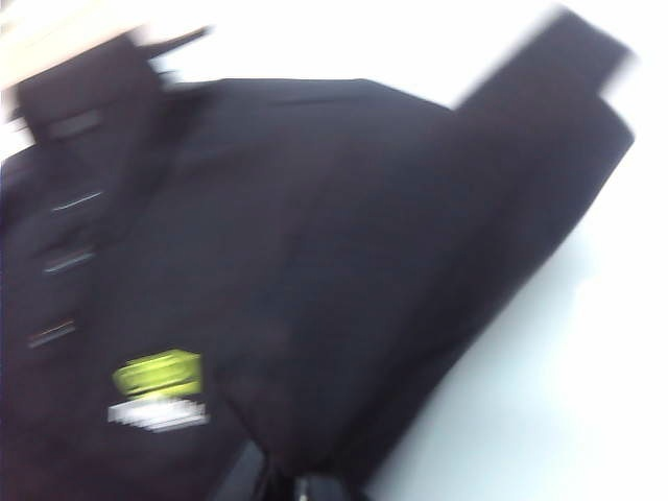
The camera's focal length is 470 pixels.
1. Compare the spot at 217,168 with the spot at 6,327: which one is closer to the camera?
the spot at 217,168
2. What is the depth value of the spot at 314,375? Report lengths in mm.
162 mm
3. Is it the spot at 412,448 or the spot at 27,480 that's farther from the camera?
the spot at 27,480
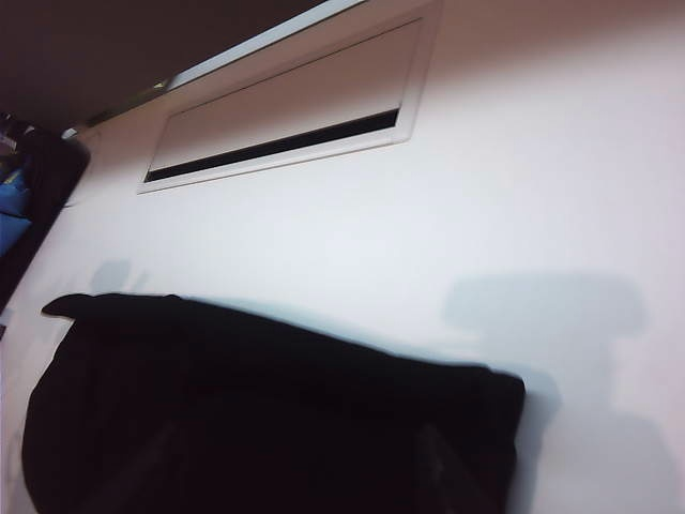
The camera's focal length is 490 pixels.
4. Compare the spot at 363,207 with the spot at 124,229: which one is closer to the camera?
the spot at 363,207
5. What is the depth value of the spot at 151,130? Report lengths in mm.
635 mm
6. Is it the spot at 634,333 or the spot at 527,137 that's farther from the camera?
the spot at 527,137
